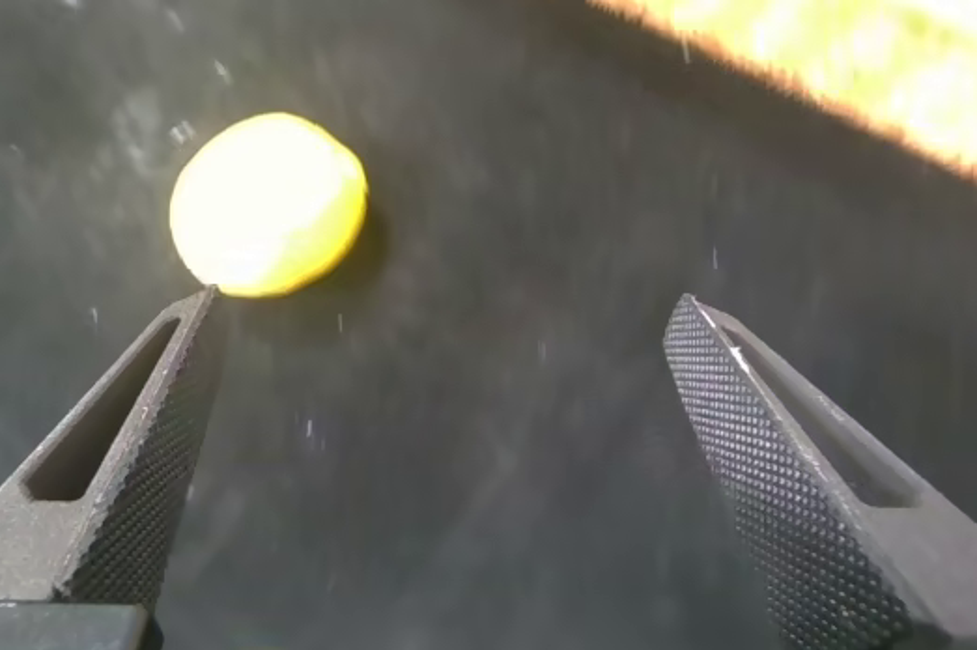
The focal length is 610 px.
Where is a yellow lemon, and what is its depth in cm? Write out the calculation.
Location: (269, 193)
Edge pixels: (197, 277), (336, 139)
Size in pixels = sqrt((336 - 197)^2 + (277 - 139)^2) = 196 px
Actual size ≈ 7.9 cm
Depth = focal length * actual size / size in pixels = 610 * 7.9 / 196 = 24.6 cm
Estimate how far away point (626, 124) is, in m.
0.252
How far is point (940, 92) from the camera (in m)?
0.199
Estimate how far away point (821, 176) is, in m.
0.232
